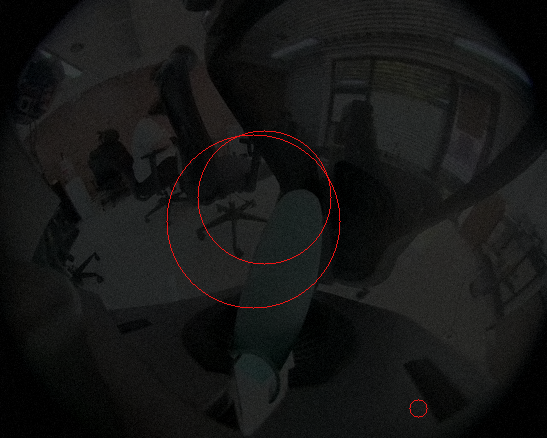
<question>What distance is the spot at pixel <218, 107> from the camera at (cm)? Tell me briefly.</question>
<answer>It's roughly 312 cm from the lens.</answer>
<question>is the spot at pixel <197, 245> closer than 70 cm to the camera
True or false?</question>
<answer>false</answer>
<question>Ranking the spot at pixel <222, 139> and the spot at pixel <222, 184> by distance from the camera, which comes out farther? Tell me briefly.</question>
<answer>My answer is the spot at pixel <222, 139>.</answer>
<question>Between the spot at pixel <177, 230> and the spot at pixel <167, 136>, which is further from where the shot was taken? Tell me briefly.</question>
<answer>Probably the spot at pixel <177, 230>.</answer>
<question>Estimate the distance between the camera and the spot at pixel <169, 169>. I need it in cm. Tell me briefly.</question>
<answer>Depth: 127 cm.</answer>
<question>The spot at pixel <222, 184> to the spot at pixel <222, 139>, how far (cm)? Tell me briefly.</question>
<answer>Looks like 410 cm.</answer>
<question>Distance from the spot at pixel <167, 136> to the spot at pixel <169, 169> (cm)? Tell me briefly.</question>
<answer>Straight line: 39 cm.</answer>
